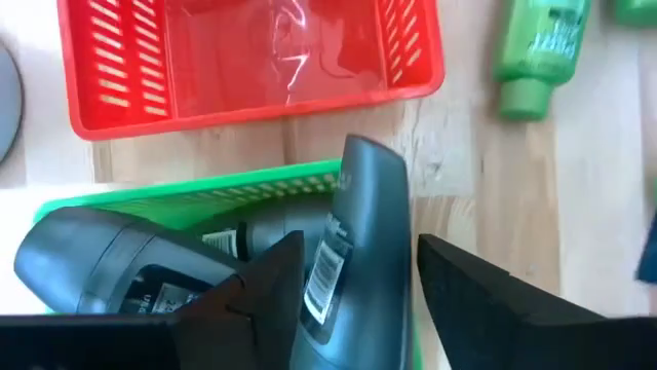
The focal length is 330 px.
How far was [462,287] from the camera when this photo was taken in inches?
3.01

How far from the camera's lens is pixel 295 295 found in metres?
0.09

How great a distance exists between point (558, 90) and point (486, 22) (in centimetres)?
5.3

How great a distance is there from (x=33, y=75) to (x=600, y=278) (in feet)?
1.13

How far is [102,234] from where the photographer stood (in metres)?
0.12

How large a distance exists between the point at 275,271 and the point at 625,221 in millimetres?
194

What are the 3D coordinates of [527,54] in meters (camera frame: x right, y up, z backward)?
(0.091, 0.062, -0.153)

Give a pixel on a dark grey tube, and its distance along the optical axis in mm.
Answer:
(365, 206), 91 mm

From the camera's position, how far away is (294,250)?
9.1 cm

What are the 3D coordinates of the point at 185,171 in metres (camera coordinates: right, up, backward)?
(-0.085, 0.010, -0.193)

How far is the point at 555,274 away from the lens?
0.579 feet

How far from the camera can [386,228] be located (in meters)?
0.09

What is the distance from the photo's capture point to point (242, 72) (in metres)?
0.19

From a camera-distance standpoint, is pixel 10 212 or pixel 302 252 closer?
pixel 302 252

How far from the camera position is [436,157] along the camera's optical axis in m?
0.18

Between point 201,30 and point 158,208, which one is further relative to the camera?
point 201,30

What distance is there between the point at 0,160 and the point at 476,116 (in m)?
0.28

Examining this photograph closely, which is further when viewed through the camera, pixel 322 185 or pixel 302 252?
pixel 322 185
